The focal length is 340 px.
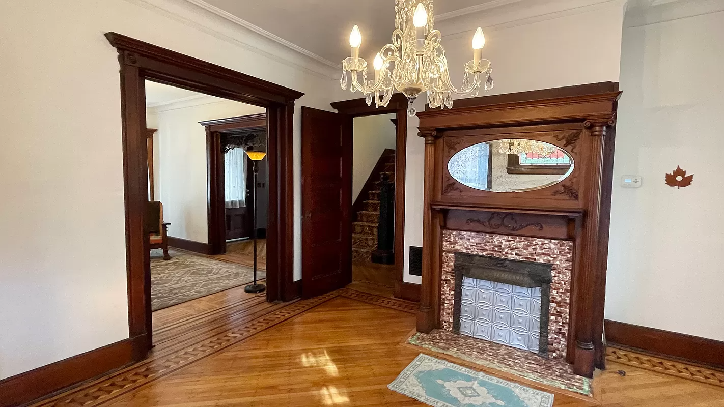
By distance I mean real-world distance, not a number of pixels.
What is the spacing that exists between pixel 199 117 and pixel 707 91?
21.5 ft

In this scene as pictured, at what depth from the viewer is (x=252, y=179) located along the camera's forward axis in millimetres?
8133

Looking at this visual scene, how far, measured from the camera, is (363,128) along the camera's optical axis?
6844 mm

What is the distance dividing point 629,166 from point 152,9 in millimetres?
4109

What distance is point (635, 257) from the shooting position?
2920mm

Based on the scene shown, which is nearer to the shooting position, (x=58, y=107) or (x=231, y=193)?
(x=58, y=107)

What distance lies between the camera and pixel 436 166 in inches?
120

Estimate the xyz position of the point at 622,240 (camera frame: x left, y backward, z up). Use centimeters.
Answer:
(-228, -296, -32)

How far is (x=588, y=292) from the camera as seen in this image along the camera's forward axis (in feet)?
8.10

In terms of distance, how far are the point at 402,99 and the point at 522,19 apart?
1371mm

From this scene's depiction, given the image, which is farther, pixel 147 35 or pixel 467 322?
pixel 467 322

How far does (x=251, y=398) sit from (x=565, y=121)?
9.61 feet

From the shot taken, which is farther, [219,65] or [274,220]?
[274,220]

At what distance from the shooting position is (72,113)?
223 centimetres

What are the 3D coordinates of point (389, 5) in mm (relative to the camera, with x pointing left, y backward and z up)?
(-228, -2838, 1657)

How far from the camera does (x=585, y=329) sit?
2482 millimetres

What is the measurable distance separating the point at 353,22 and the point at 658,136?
279 cm

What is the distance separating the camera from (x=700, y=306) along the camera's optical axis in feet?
8.87

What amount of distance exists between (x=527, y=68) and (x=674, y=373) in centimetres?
265

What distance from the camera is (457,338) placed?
3.03 metres

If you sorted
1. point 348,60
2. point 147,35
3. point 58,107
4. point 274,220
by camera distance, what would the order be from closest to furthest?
point 348,60 → point 58,107 → point 147,35 → point 274,220

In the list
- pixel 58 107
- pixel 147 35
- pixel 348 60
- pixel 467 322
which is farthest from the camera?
pixel 467 322

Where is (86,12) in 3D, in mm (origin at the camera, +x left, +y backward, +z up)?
(1853, -2277, 1285)
